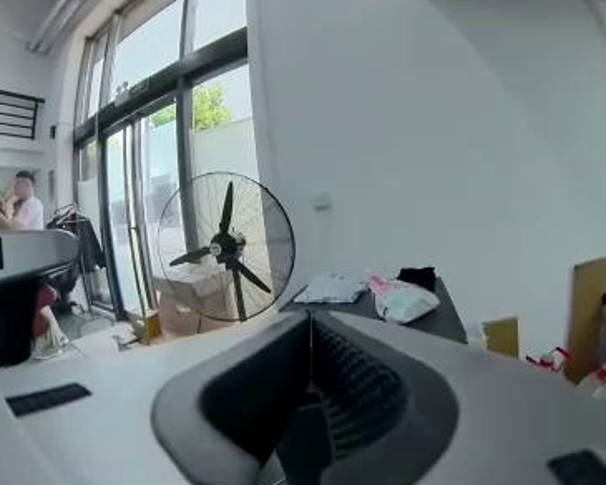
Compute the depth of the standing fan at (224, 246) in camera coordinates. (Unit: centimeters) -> Roughly 130.2 cm.
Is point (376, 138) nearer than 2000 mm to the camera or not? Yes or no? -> yes
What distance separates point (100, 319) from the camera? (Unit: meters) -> Maybe 3.006 m.
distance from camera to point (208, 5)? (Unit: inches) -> Approximately 69.2 in.
